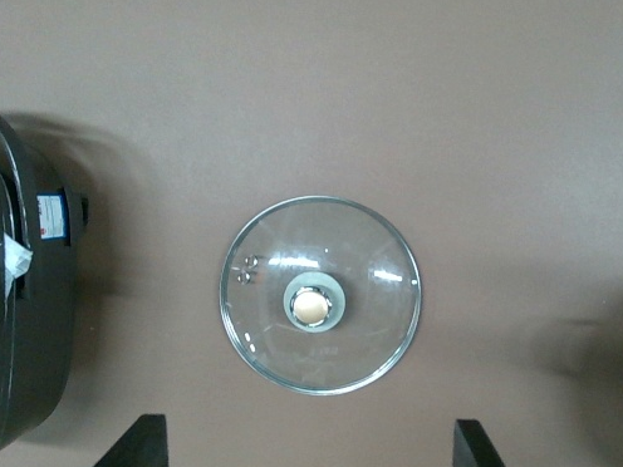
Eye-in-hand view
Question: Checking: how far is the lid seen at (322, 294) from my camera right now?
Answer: About 52.5 cm

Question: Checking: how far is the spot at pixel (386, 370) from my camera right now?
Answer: About 57.1 cm

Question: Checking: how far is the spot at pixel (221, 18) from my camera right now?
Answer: About 58.1 cm

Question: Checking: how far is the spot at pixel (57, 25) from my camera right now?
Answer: About 60.5 cm

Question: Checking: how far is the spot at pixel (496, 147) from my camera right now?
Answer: About 54.6 cm

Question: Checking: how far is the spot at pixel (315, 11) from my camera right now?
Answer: About 56.7 cm

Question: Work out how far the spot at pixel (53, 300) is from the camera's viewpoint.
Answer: About 53.1 cm

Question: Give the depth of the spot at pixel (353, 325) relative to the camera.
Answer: About 57.7 cm

